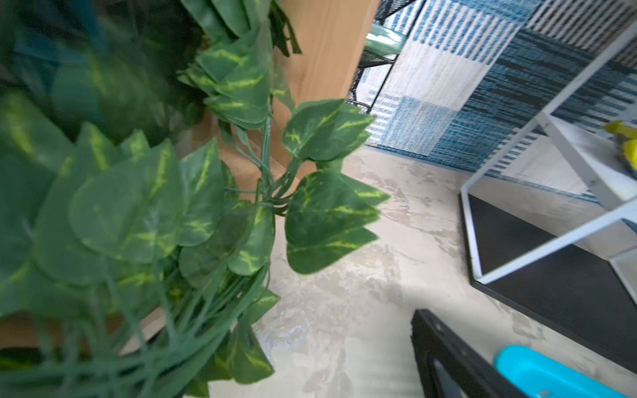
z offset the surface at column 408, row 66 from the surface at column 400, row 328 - 6.5 in
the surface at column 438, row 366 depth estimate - 3.2 in
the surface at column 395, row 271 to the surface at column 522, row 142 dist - 18.1 in
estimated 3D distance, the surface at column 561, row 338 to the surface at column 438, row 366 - 15.1 in
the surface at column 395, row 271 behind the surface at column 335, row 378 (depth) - 3.7 in
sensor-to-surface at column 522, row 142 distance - 19.6 in
